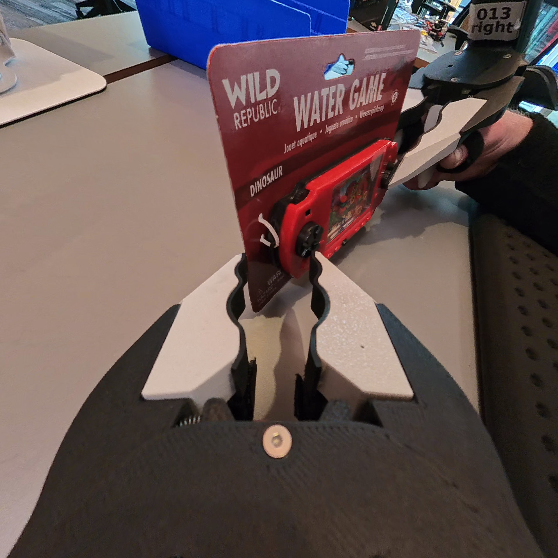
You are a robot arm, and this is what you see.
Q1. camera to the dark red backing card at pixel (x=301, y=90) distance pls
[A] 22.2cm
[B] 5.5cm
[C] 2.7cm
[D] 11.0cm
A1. D

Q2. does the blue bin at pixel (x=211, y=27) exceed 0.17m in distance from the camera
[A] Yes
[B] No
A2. A

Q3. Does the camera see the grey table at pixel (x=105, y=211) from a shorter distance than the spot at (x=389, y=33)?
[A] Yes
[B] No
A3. B

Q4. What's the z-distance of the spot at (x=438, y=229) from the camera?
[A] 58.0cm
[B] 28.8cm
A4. B

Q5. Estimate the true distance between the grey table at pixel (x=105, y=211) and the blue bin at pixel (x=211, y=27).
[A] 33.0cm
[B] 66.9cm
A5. A

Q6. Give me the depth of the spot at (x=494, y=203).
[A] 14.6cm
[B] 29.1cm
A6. B

